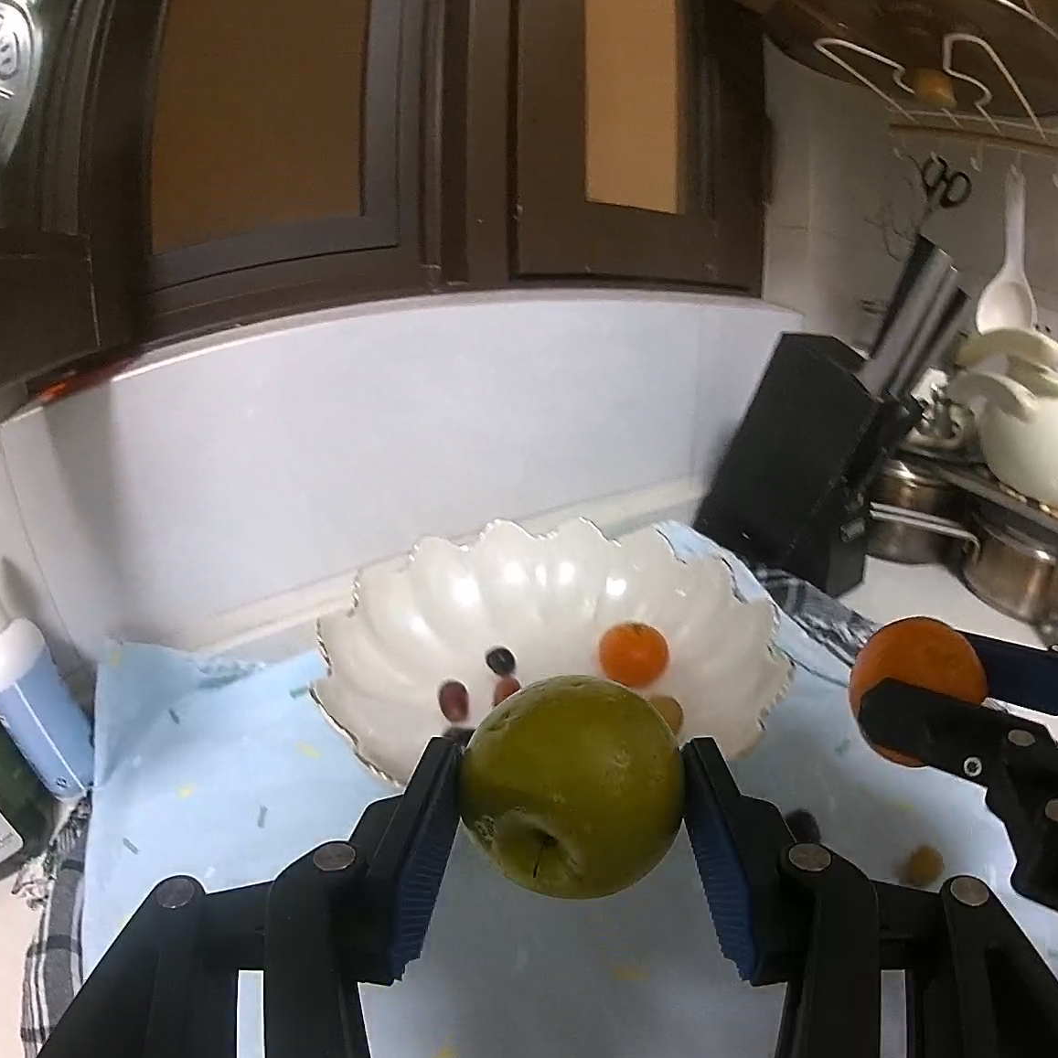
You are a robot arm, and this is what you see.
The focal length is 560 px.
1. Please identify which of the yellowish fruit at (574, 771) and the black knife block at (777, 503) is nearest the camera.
the yellowish fruit
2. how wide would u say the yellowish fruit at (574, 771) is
~45 millimeters
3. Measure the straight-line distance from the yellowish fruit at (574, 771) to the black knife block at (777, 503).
~442 millimeters
